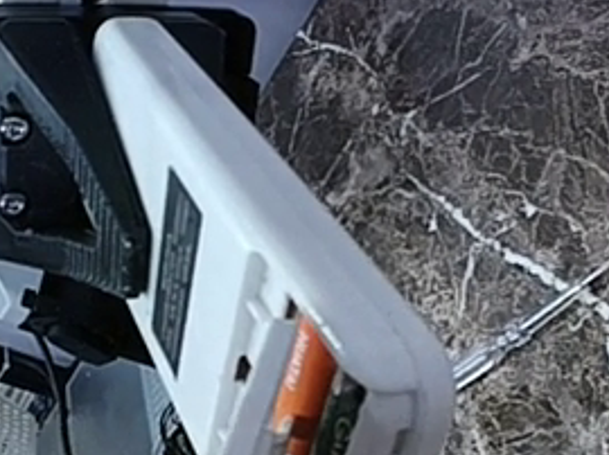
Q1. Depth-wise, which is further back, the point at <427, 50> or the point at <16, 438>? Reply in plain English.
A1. The more distant is the point at <16, 438>.

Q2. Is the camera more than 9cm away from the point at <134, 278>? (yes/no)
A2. Yes.

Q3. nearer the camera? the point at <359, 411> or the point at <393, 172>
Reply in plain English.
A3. I'd say the point at <359, 411>.

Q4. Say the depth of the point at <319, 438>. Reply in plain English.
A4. It's about 9.4cm away.

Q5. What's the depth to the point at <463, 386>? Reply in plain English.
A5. Its depth is about 36.6cm.

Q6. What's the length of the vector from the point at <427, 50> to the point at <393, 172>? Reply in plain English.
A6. Approximately 8.7cm.

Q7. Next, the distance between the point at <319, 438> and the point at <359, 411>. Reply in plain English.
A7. Somewhere around 1.0cm.

